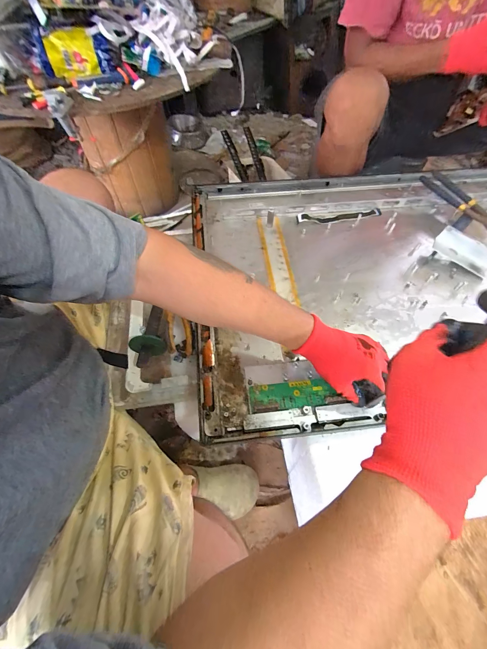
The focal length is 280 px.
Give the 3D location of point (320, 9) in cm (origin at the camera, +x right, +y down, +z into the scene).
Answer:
(35.7, -145.9, 128.9)

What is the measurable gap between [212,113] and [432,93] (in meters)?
1.161

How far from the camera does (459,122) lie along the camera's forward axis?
30.12 inches

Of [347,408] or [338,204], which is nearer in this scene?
[347,408]

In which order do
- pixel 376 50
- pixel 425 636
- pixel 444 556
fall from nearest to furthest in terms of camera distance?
pixel 425 636, pixel 444 556, pixel 376 50

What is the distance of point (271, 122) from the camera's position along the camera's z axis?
144.5cm

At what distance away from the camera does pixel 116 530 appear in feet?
0.937

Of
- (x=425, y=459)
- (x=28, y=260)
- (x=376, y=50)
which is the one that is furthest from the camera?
(x=376, y=50)

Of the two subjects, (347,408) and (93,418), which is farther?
(347,408)

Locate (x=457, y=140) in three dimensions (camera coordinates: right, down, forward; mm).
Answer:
(631, -543, 821)

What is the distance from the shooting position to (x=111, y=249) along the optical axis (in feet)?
0.898

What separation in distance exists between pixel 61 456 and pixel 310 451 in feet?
1.111

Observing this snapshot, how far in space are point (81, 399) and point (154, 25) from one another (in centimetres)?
80.2

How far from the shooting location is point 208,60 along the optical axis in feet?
2.326

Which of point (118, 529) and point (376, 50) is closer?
point (118, 529)

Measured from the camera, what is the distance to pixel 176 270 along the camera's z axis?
0.319 m

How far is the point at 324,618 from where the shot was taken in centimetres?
15.4

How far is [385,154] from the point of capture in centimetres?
92.8

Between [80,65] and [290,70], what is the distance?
53.67 inches

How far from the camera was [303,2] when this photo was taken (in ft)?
3.924

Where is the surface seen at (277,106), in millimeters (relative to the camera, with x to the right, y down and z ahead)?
(215, -1380, 1767)

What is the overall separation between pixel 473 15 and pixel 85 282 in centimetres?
111.4

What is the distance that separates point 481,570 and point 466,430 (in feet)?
2.390
